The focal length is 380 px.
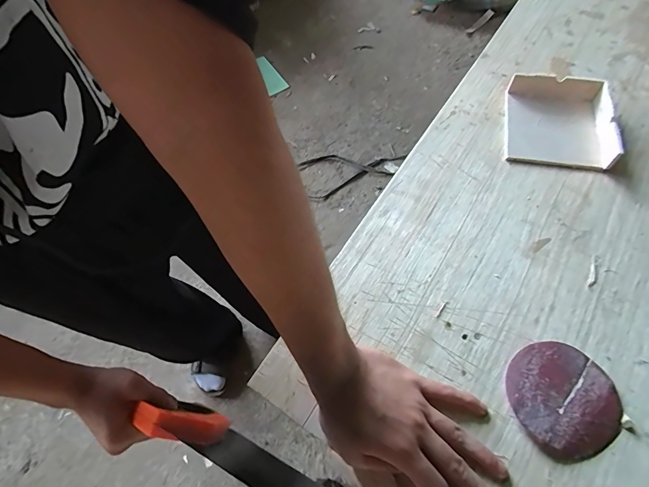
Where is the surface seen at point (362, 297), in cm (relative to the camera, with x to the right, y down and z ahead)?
(4.0, 5.7, 40.3)

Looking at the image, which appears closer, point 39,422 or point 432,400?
point 432,400

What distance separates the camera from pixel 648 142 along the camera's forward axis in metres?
0.48

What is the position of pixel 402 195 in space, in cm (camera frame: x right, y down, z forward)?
(9.4, -5.8, 45.7)

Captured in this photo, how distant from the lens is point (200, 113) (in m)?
0.17

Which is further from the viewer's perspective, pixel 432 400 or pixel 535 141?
pixel 535 141

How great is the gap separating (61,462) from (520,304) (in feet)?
3.98

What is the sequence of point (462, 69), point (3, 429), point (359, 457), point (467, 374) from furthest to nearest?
point (462, 69) > point (3, 429) > point (467, 374) > point (359, 457)

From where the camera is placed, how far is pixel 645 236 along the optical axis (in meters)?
0.42

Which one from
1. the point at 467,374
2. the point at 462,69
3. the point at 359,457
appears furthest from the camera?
the point at 462,69

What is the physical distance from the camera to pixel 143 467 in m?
1.00

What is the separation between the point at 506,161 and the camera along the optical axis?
47.2cm

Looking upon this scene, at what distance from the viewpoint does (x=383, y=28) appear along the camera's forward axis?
69.16 inches

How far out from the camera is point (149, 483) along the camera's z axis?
3.241 ft

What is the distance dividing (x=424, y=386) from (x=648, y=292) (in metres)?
0.26

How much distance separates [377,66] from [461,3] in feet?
1.77

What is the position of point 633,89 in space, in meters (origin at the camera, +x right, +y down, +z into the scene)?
(0.418, -0.209, 0.516)

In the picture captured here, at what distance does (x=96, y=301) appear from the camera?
55.0 cm

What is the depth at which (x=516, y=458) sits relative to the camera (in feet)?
1.08

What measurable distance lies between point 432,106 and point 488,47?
1052 mm

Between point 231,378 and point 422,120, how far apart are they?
118.2cm

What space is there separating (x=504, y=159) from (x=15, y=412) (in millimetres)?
1376
